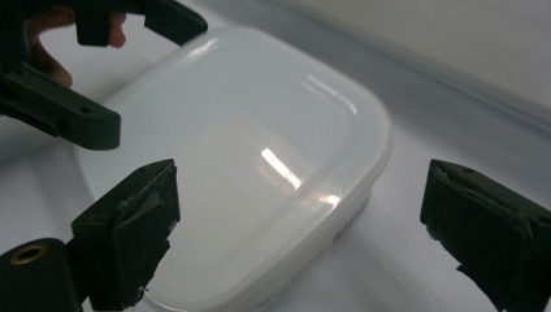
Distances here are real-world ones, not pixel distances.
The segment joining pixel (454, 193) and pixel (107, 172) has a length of 211 millimeters.
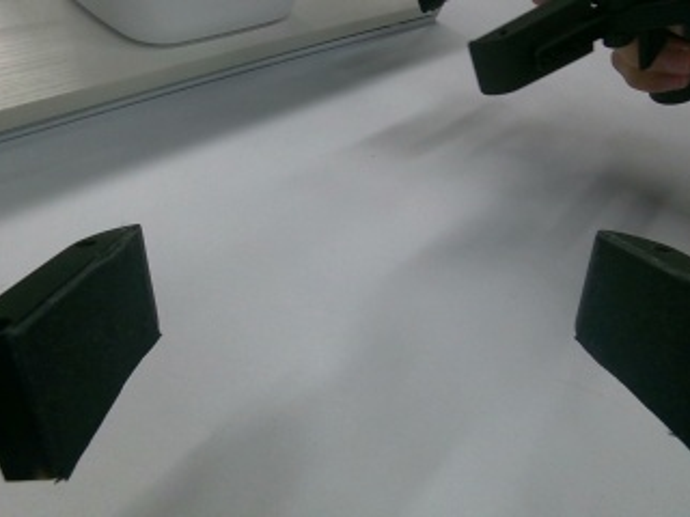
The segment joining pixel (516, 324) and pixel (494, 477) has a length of 62 millimeters.
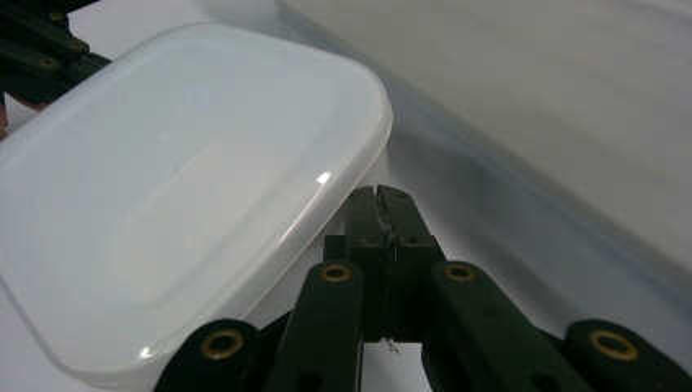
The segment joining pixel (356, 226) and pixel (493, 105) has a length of 113 millimeters.
